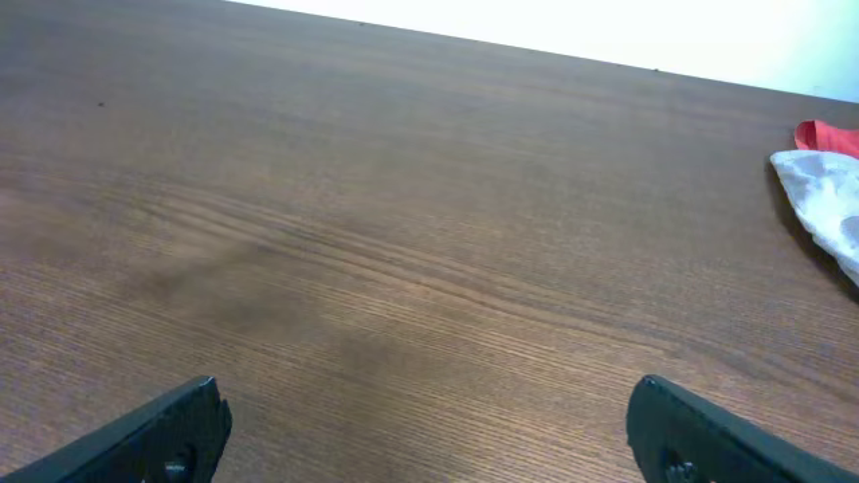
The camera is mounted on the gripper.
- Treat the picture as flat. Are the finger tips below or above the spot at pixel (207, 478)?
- Above.
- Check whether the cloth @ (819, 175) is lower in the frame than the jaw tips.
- No.
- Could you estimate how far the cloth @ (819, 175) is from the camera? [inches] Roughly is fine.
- About 13 inches.
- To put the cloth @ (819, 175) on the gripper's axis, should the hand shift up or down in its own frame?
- Down.
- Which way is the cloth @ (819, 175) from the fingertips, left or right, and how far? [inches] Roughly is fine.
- Right: 12 inches.
